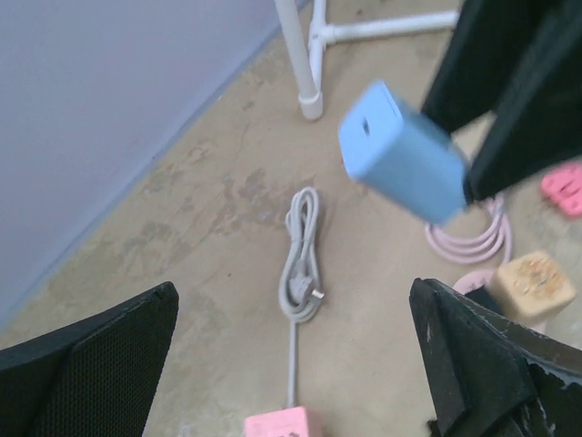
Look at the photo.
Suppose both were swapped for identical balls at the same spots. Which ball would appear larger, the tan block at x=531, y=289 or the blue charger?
the blue charger
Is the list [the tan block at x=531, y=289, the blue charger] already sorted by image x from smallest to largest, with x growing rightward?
no
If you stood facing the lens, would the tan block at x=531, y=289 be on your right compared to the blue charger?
no
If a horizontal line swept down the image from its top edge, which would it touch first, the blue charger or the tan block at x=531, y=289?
the blue charger
